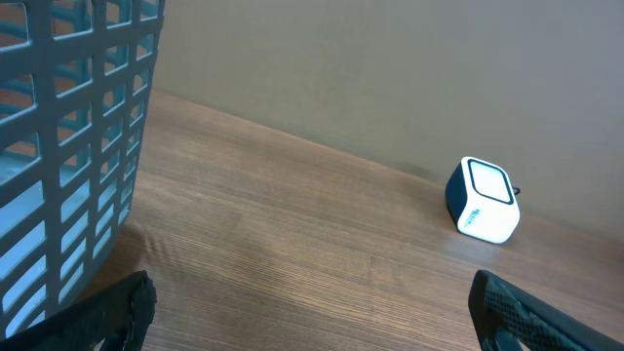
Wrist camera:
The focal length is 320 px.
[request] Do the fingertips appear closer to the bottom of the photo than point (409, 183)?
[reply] yes
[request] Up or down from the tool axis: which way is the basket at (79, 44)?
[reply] up
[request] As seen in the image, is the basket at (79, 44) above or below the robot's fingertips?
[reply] above
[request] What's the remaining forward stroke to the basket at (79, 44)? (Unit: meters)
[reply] 0.068 meters
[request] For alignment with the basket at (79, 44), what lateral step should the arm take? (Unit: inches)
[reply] left by 3.7 inches
